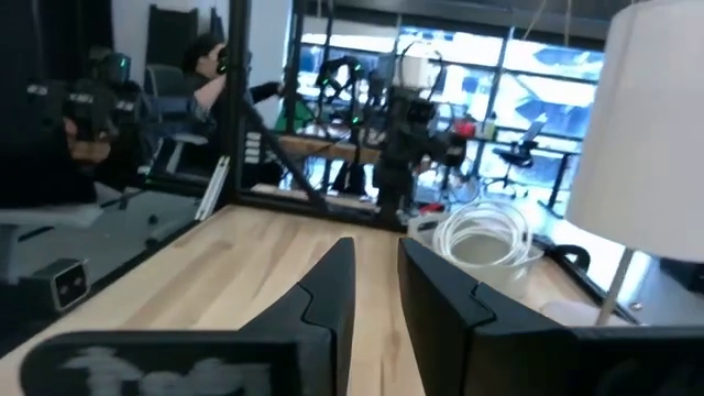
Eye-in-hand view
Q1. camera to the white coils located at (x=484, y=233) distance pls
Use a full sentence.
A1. Along the camera's viewing axis, the white coils located at (x=484, y=233) is 24.6 inches out.

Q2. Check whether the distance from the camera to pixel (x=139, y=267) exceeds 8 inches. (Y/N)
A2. Y

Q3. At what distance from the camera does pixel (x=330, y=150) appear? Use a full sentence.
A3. Seen from the camera, pixel (x=330, y=150) lies at a depth of 73.2 inches.

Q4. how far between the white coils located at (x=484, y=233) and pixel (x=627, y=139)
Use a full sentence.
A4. The white coils located at (x=484, y=233) and pixel (x=627, y=139) are 11.7 inches apart.

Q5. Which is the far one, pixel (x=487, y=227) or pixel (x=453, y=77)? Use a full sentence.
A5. Measured from the camera, the farther of pixel (x=487, y=227) and pixel (x=453, y=77) is pixel (x=453, y=77).

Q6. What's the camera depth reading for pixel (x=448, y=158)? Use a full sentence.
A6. The z-distance from the camera to pixel (x=448, y=158) is 24.8 inches.

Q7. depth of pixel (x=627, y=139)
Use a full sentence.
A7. From where the picture was taken, pixel (x=627, y=139) is about 14.2 inches away.

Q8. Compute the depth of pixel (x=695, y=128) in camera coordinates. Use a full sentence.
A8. In this image, the depth of pixel (x=695, y=128) is roughly 12.8 inches.

